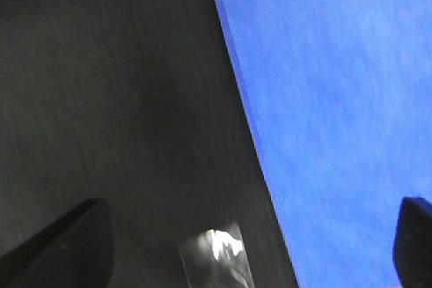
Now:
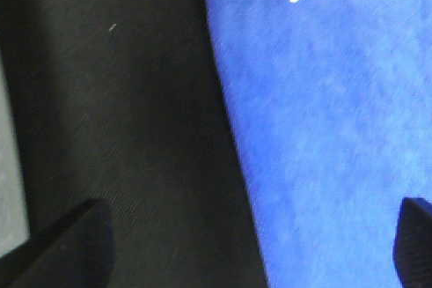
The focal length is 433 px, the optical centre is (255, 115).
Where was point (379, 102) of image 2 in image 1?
out of view
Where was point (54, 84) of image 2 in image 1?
out of view
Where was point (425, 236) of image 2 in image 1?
on the gripper
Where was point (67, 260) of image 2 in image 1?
on the gripper
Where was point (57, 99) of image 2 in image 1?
out of view
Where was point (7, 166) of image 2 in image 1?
out of view
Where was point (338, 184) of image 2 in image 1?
out of view
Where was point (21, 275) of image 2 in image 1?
on the gripper
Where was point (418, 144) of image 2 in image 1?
out of view
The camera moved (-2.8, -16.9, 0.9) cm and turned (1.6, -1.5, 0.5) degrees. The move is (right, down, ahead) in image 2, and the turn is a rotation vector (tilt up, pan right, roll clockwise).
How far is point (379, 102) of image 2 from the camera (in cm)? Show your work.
Match in image 1: out of view, so can't triangulate
Estimated depth ≈ 27.8 cm
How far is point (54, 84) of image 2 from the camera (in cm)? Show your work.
Match in image 1: out of view, so can't triangulate
Estimated depth ≈ 25.5 cm
